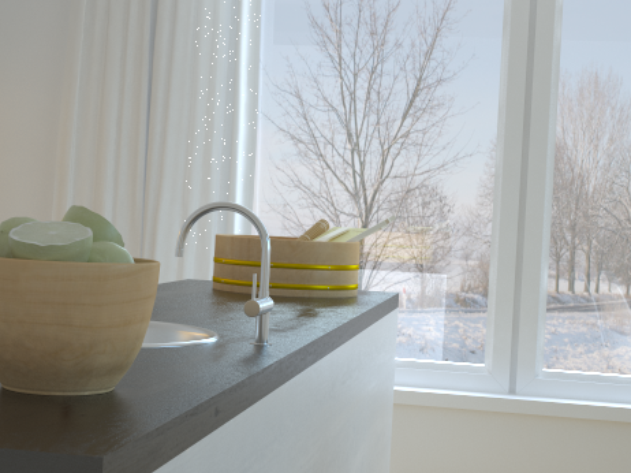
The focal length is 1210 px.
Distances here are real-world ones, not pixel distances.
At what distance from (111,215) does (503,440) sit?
164 centimetres

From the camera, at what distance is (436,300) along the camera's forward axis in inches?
175

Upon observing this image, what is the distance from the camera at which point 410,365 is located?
14.6 ft

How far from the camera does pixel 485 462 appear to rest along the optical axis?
432 centimetres

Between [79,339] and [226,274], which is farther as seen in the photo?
[226,274]

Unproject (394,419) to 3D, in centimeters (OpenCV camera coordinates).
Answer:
(28, 66, 437)

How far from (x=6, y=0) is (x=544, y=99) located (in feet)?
6.77

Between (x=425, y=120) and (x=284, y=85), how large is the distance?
1.79ft

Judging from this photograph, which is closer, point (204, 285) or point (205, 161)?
point (204, 285)

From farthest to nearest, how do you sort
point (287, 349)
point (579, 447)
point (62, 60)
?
point (62, 60)
point (579, 447)
point (287, 349)

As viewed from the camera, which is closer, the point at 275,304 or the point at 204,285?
the point at 275,304

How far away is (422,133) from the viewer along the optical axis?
4435 millimetres

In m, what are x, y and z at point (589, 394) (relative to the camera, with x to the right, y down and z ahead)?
(0.97, 0.56, 4.31)

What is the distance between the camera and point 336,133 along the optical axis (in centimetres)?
449

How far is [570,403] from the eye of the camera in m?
4.22

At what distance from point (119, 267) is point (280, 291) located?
1.72m

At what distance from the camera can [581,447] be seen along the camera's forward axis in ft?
14.0

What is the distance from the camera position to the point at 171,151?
4388mm

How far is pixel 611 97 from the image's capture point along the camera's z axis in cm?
432

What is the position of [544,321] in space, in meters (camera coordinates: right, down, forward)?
(0.82, 0.31, 4.35)

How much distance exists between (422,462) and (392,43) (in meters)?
1.53

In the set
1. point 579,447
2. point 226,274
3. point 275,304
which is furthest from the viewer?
point 579,447

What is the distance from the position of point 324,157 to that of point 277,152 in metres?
0.18
